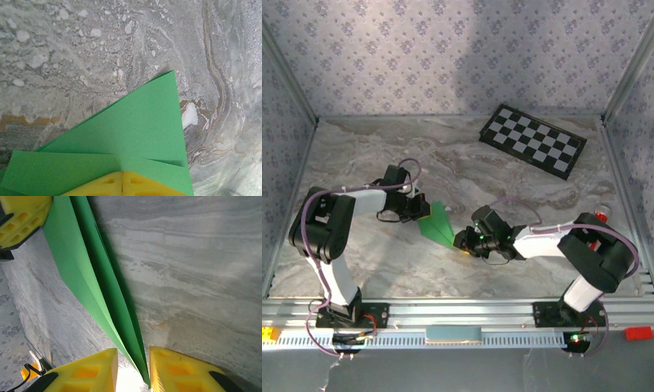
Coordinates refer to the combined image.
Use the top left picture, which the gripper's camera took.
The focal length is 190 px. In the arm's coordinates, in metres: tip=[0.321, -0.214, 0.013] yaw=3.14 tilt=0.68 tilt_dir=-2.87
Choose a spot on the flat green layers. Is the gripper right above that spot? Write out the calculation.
Flat green layers: at (139, 126)
Going straight down, the gripper lands at: (118, 181)
Offset right in the picture: about 0.011 m
Offset up in the picture: about 0.027 m
Picture right, in the arm's axes = (cos(yaw), sin(yaw)) = (cos(3.14), sin(3.14)) = (-1.000, 0.002)
Picture up, in the arm's axes = (-sin(yaw), cos(yaw)) = (-0.002, -1.000)
Move = offset right * picture right + offset up * picture up = 0.011 * (-1.000, 0.002) + 0.027 * (-0.002, -1.000) = (-0.011, -0.027) m
New position = tip + move = (0.321, -0.214) + (-0.011, -0.027) = (0.310, -0.241) m
Length of the move = sqrt((-0.011)^2 + (-0.027)^2) = 0.029 m
Lined up (within 0.02 m)? 0.029 >= 0.02, so no
